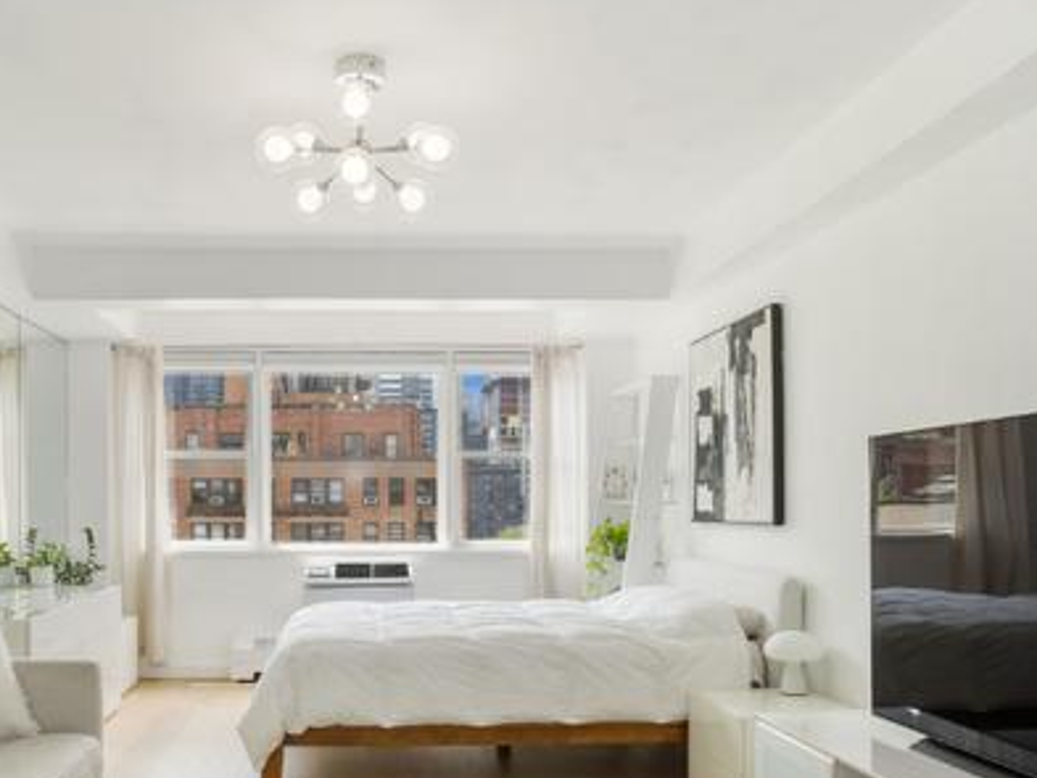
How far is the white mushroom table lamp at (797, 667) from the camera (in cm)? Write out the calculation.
Opposite edges: (793, 629), (793, 696)
Actual size ≈ 24.6 cm
Apparent size = 696 − 629 = 67 px
Focal length ≈ 1030 px
Distance from the camera = focal length × actual size ÷ apparent size = 1030 × 24.6 ÷ 67 = 378.2 cm
